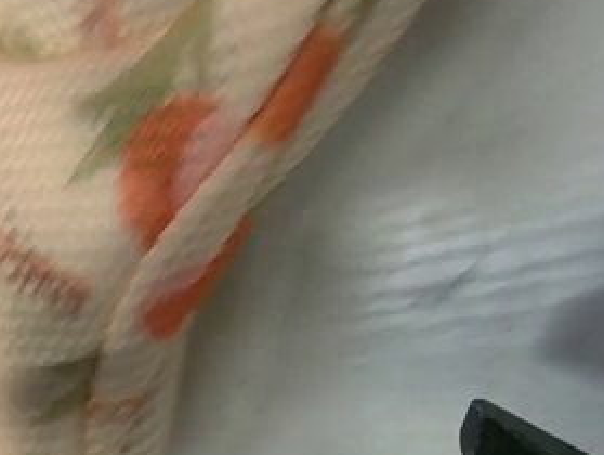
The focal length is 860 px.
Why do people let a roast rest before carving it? Resting helps the meat keep its juices when it is cut.
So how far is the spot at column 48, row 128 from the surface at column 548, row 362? approx. 10.0 centimeters
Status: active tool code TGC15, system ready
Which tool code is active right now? TGC15
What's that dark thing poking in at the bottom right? A gripper fingertip
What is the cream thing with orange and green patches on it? It is a piece of patterned fabric.
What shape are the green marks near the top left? They are pointed, like leaves.
